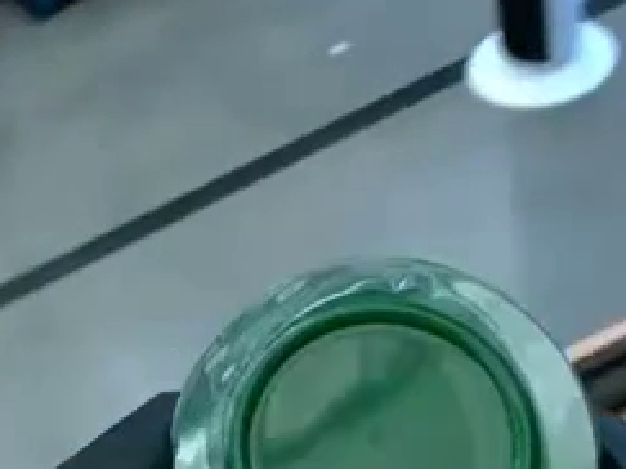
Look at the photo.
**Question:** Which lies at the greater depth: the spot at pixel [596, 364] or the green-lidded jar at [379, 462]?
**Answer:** spot at pixel [596, 364]

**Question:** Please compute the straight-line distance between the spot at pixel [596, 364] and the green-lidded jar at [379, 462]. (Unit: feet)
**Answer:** 0.9

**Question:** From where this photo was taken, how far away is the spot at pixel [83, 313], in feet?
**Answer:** 5.5

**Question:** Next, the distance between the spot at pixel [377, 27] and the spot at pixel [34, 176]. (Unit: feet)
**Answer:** 3.0

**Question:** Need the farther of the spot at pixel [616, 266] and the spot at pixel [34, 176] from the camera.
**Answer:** spot at pixel [34, 176]

